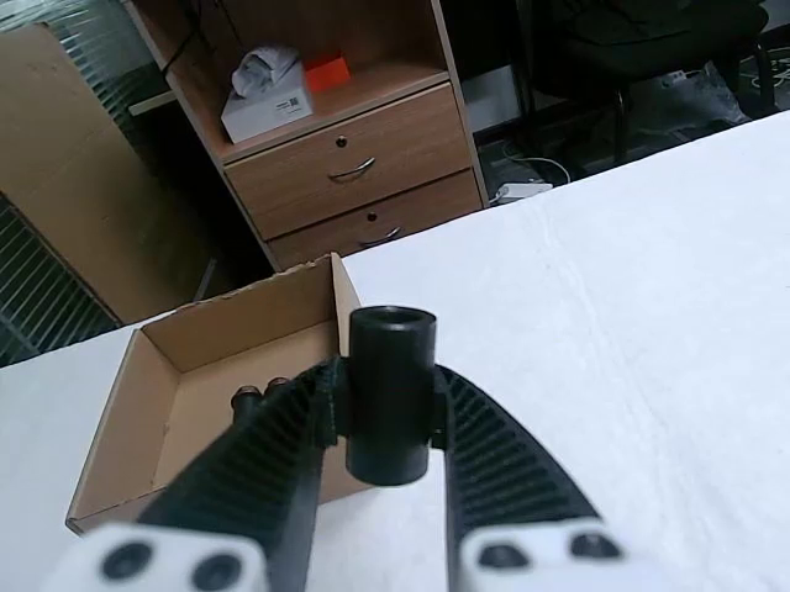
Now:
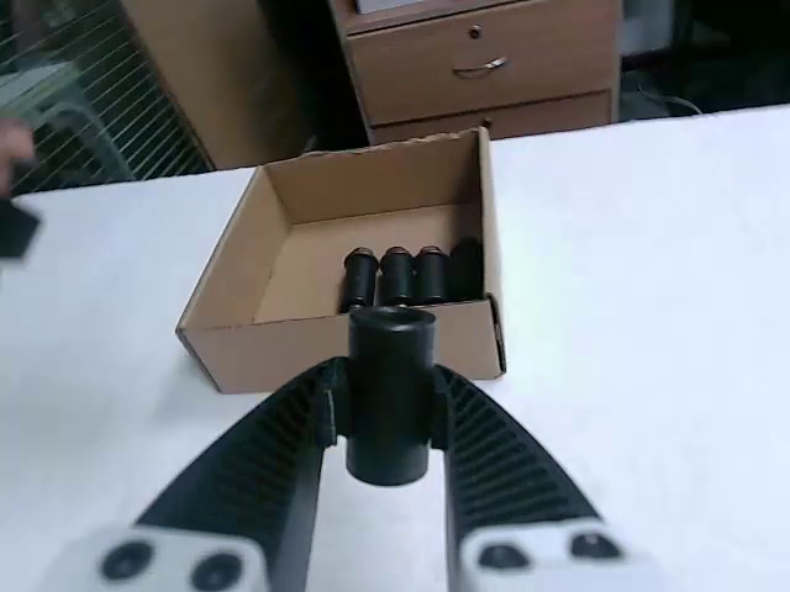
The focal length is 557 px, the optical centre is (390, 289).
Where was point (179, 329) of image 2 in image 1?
[69, 520]
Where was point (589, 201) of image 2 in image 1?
[442, 296]
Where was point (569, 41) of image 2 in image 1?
[425, 134]
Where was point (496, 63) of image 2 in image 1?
[367, 164]
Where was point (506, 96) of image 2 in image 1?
[383, 190]
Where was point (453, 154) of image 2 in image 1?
[315, 280]
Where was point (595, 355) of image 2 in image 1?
hidden
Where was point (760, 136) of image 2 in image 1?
[569, 210]
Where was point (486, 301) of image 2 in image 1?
hidden
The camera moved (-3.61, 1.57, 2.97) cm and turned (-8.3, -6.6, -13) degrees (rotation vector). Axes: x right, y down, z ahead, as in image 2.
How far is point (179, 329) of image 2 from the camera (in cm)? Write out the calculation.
Same point in image 1: (69, 520)
Lens distortion: small
With the camera's turn undone = (69, 520) rotated by (8.3, 6.6, 13) degrees = (129, 358)
Parallax in x = 129 − 179 = -50 px
Pixels from centre = 129 − 390 = -261 px
Depth = (focal length × move right − pixels from centre × move ahead) / parallax = (557 × (-3.61) − (-261) × 2.97) / (-50) = (-2010.77 − (-775.17)) / (-50) = -1235.6 / (-50) = 24.7 cm
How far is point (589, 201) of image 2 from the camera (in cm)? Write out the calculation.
Same point in image 1: (442, 296)
Lens distortion: small
With the camera's turn undone = (442, 296) rotated by (8.3, 6.6, 13) degrees = (514, 234)
Parallax in x = 514 − 589 = -75 px
Pixels from centre = 514 − 390 = 124 px
Depth = (focal length × move right − pixels from centre × move ahead) / parallax = (557 × (-3.61) − 124 × 2.97) / (-75) = (-2010.77 − 368.28) / (-75) = -2379.05 / (-75) = 31.7 cm
